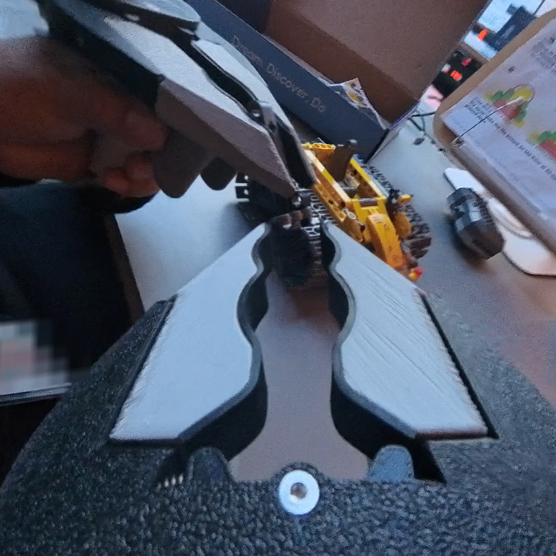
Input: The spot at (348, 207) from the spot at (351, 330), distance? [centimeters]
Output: 21.7 cm.
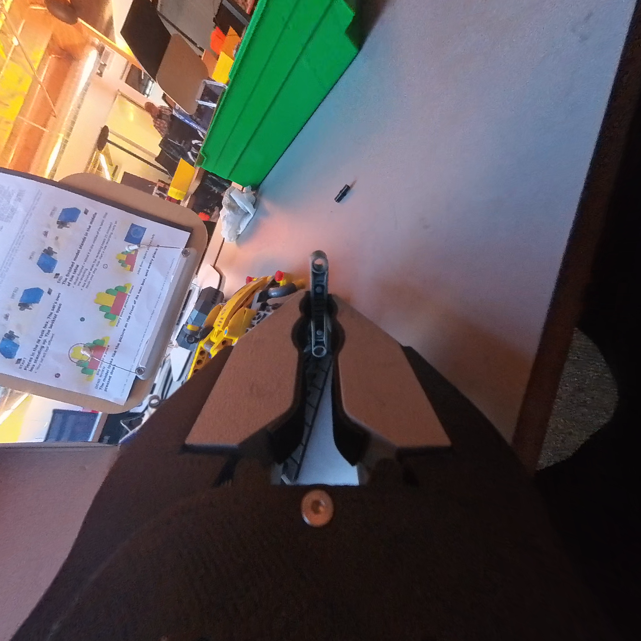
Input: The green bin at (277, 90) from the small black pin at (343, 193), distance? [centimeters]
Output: 22.4 cm.
